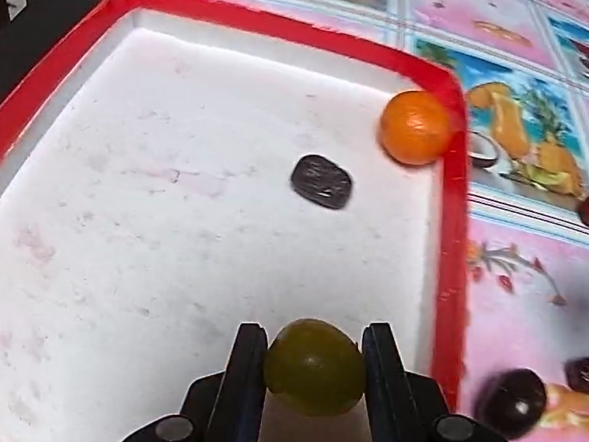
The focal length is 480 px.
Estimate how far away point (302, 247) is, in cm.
19.8
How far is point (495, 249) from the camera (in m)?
0.223
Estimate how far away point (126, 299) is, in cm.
17.0
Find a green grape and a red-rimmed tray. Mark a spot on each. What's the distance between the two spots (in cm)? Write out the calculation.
Green grape: at (315, 369), depth: about 10.9 cm
Red-rimmed tray: at (451, 248), depth: about 19.3 cm
Gap across the image: about 6.1 cm
Depth gap = 19.3 - 10.9 = 8.4 cm
Total distance = sqrt(gap across the image^2 + depth gap^2) = sqrt(6.1^2 + 8.4^2) = 10.4 cm
